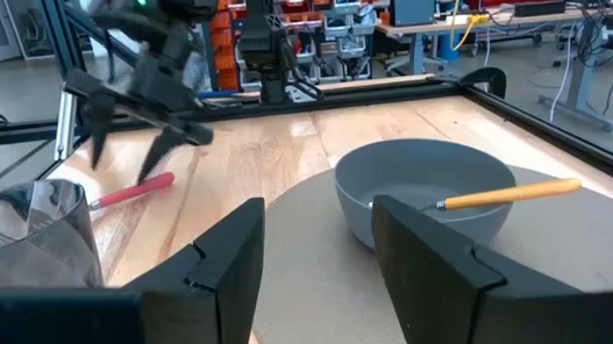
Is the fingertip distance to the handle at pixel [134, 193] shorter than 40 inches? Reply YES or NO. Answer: YES.
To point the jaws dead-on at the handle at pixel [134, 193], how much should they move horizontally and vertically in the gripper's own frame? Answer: 7.7 inches to the left; 6.6 inches down.
